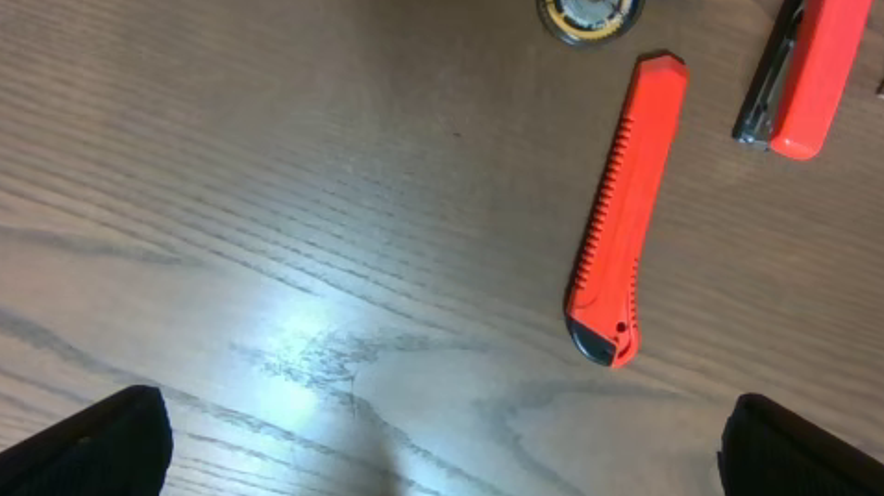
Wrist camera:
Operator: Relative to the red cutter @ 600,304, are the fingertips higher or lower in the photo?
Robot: Lower.
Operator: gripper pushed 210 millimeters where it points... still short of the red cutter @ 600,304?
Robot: Nope.
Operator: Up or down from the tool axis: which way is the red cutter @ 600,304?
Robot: Down.
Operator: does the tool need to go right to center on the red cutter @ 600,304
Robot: Yep.
